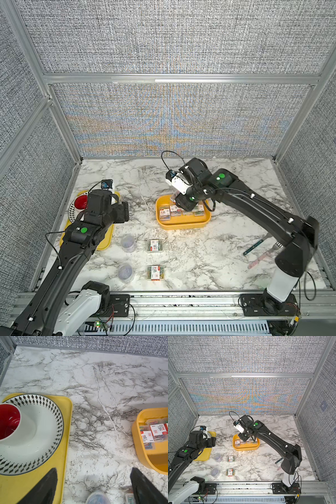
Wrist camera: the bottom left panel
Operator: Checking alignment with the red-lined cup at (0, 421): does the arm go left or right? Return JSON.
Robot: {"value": "left"}
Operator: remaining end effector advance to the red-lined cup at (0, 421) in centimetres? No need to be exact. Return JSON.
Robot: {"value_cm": 15}
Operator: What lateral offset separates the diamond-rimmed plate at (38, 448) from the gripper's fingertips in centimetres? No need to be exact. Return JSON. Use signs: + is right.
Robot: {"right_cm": -15}
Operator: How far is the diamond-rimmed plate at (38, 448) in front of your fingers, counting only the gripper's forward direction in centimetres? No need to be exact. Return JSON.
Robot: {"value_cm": 14}
